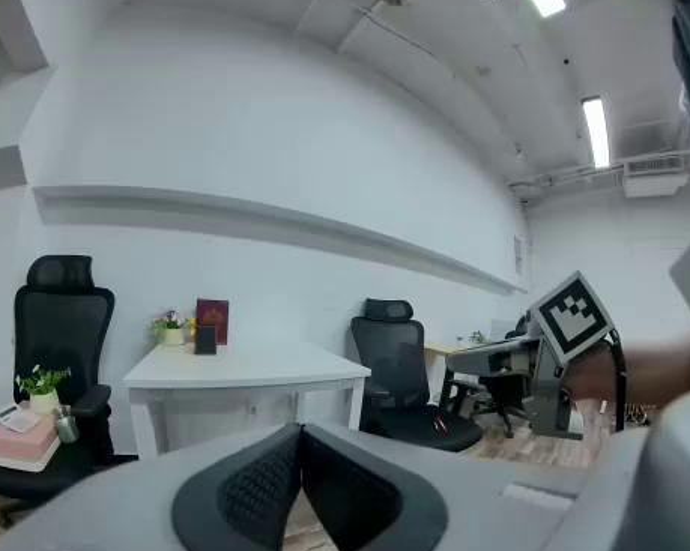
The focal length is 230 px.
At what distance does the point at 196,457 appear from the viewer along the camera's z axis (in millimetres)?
53

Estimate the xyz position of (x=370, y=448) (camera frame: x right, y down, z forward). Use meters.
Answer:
(0.013, 0.066, 0.074)

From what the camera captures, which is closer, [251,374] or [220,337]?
[251,374]

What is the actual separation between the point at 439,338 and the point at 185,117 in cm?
252.7

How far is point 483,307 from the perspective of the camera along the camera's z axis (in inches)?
107.22

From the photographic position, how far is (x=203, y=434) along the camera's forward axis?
2.920ft

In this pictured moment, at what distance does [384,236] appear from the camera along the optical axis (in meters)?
1.601

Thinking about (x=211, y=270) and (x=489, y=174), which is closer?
(x=211, y=270)

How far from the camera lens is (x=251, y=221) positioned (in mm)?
1196

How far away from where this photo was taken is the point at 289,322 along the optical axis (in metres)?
1.265

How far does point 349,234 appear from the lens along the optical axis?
1574mm

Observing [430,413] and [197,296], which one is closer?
[197,296]

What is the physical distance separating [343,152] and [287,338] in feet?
4.035

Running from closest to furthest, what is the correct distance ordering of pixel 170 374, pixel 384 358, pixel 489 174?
pixel 170 374
pixel 384 358
pixel 489 174

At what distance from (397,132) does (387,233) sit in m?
0.962

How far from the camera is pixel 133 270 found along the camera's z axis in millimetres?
814

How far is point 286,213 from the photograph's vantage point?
1231mm

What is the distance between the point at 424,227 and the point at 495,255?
151.0 centimetres

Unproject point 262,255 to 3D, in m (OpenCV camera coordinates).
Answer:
(-0.453, -0.118, 1.211)

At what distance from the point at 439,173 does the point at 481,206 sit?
887 mm

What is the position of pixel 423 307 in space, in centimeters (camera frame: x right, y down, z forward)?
(69.0, 26.3, 198.3)

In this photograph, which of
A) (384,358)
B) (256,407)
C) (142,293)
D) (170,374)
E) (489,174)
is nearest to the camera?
(170,374)

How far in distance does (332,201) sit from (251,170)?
48.4 cm
